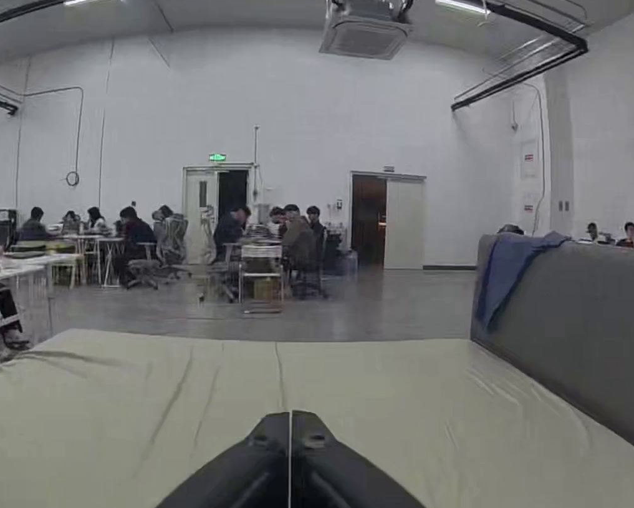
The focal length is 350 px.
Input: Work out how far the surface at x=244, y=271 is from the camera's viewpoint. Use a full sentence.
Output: The camera is separated from the surface at x=244, y=271 by 13.0ft.
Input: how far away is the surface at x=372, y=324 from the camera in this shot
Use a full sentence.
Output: In this image, the depth of the surface at x=372, y=324 is roughly 12.2ft.
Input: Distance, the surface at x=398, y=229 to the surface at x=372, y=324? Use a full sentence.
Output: The estimated distance from the surface at x=372, y=324 to the surface at x=398, y=229 is 14.4ft.
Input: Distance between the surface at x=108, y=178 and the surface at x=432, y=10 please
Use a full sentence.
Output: Measured point to point, the surface at x=108, y=178 and the surface at x=432, y=10 are 25.4ft apart.
